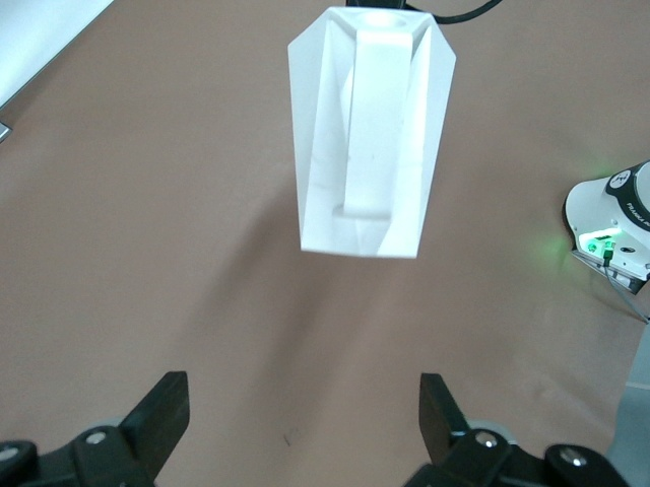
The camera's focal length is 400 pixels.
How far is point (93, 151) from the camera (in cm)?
64.9
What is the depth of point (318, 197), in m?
0.268
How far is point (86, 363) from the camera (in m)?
0.583
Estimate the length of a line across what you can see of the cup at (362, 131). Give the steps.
True span ≈ 10.3 cm
Opposite edges: (292, 125), (440, 138)
Span in the image = √((440 - 292)² + (138 - 125)²) = 149 px
